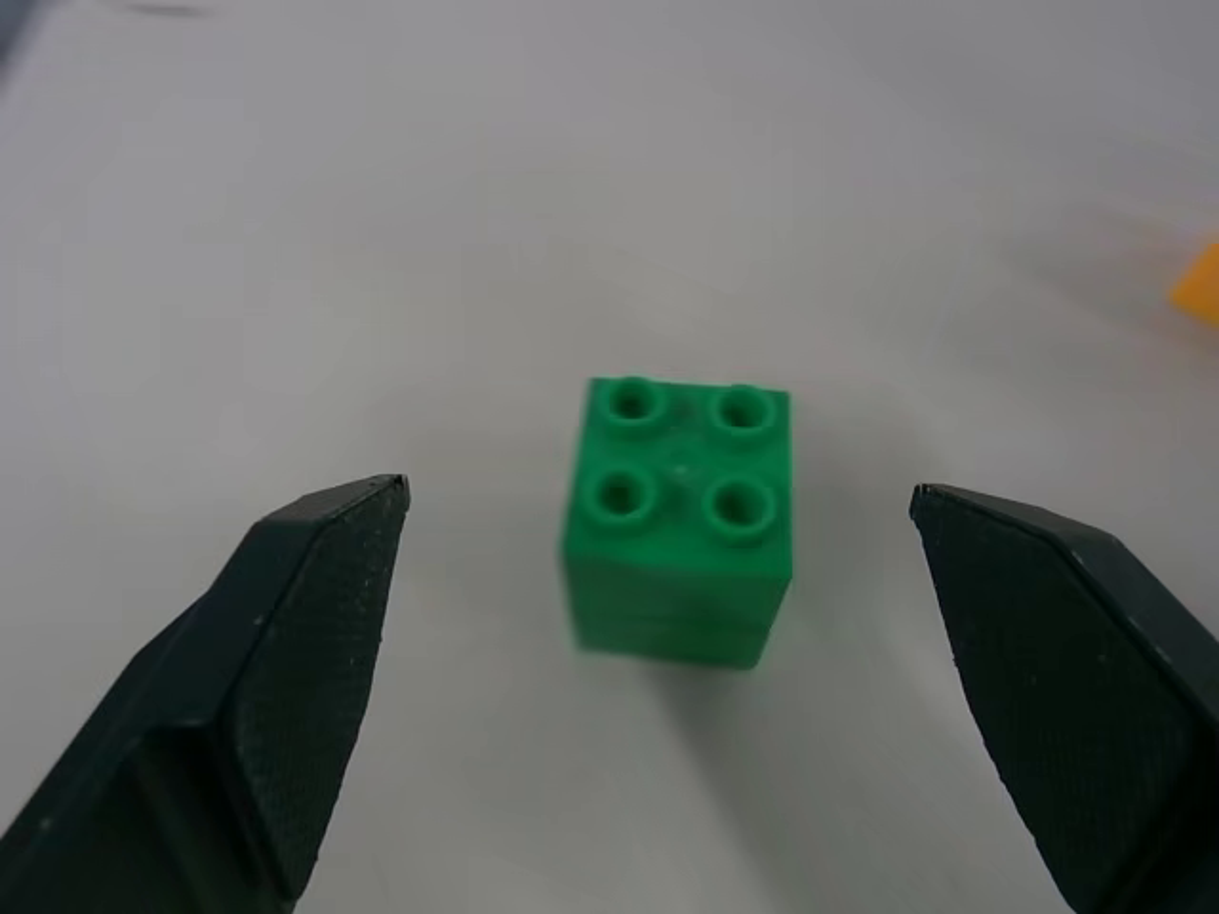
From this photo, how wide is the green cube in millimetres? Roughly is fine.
31 mm
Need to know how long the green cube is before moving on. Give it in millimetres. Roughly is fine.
44 mm
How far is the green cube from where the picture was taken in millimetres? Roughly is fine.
103 mm
